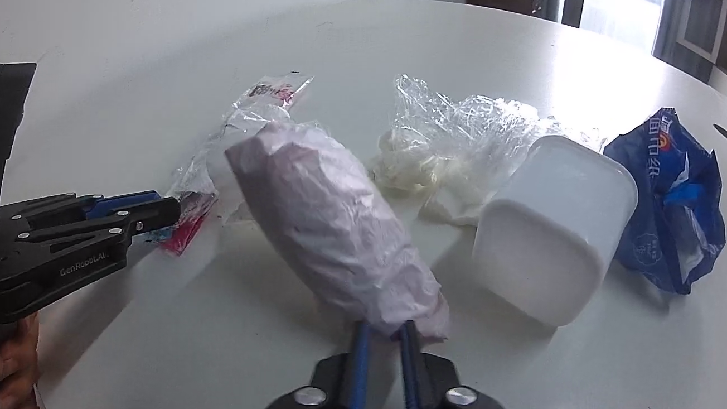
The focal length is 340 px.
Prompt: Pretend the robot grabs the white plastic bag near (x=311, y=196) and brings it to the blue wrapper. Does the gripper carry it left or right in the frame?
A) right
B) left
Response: A

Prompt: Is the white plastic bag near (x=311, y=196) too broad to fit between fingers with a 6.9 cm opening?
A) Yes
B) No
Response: B

